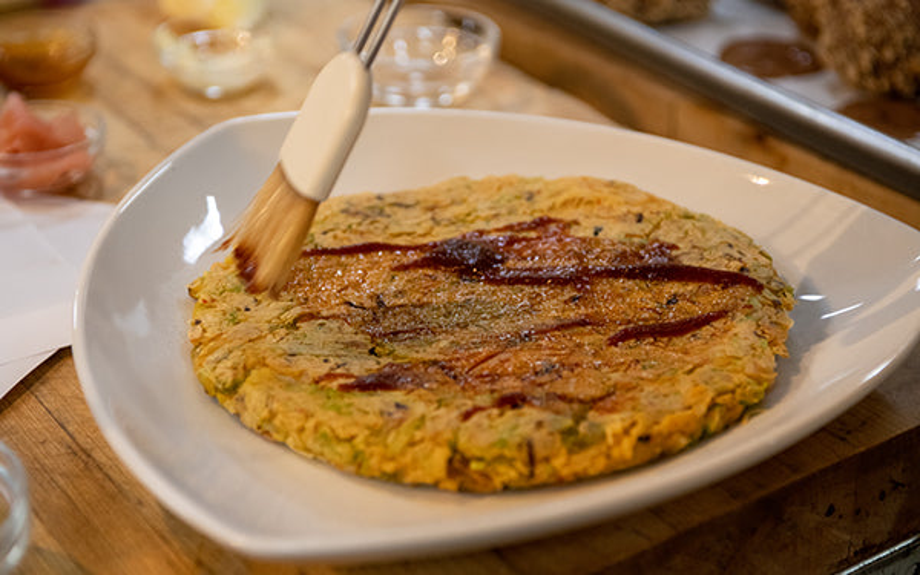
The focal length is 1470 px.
Okay, and how long is the okonomiyaki pancake, in centimetres? No need to be exact. Answer: 19 centimeters.
